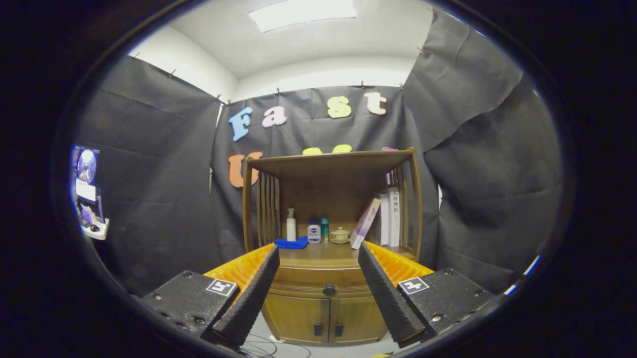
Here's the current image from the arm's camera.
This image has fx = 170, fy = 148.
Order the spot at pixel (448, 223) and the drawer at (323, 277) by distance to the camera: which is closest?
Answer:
The drawer at (323, 277).
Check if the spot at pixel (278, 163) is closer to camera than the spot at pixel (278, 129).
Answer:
Yep.
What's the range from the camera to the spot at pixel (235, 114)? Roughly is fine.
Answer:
About 131 centimeters.
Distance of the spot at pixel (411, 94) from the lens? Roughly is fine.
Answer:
About 109 centimeters.
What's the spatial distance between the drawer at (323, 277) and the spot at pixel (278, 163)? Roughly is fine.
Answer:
About 43 centimeters.
